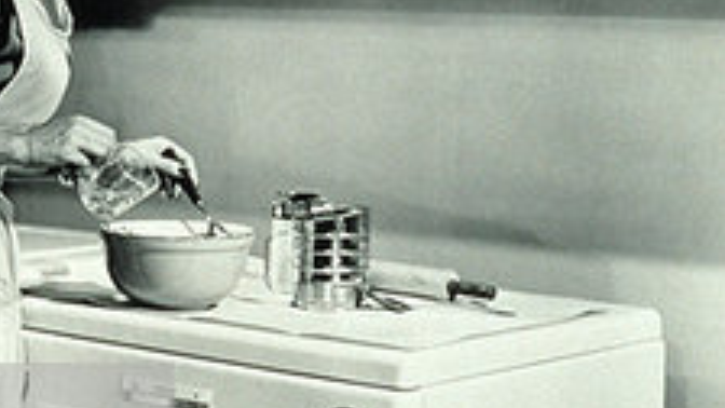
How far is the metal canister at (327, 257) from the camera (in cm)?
304.7
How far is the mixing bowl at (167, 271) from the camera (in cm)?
296.7
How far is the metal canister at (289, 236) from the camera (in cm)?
309.4
